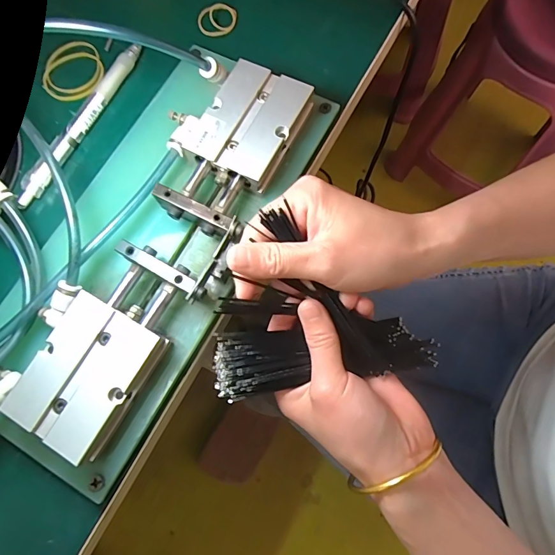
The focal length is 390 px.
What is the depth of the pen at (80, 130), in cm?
27.6
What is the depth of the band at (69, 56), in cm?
29.6
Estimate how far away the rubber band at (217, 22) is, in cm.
30.2
